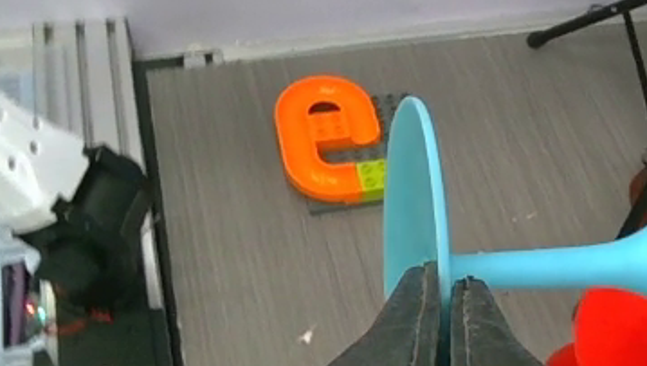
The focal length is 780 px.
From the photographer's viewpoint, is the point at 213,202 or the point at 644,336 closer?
the point at 644,336

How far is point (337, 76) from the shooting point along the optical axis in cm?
79.9

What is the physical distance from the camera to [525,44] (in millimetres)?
878

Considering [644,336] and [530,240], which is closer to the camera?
[644,336]

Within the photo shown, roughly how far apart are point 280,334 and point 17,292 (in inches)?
8.47

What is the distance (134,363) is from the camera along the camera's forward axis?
24.97 inches

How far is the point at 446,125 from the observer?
2.636 ft

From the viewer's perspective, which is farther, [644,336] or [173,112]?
[173,112]

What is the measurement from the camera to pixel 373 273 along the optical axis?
2.293 ft

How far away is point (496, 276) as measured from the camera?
161 millimetres

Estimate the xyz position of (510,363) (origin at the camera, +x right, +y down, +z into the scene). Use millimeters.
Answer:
(23, 22, 94)

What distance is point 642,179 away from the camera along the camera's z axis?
2.445 feet

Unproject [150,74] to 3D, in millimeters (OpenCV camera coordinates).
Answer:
(-170, -109, 833)

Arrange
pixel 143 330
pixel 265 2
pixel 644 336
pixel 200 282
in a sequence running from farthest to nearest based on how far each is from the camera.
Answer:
pixel 265 2 > pixel 200 282 > pixel 143 330 > pixel 644 336

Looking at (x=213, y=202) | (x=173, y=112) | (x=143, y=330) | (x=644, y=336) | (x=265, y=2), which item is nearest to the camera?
(x=644, y=336)

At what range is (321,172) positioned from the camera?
731 mm

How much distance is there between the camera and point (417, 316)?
0.378ft

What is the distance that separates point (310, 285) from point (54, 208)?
0.750ft

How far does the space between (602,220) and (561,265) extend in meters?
0.614

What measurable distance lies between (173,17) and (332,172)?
0.281 m

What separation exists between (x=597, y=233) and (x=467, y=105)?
196mm

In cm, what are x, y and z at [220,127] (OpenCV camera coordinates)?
(-9.7, -5.4, 79.4)

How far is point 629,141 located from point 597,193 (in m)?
0.087
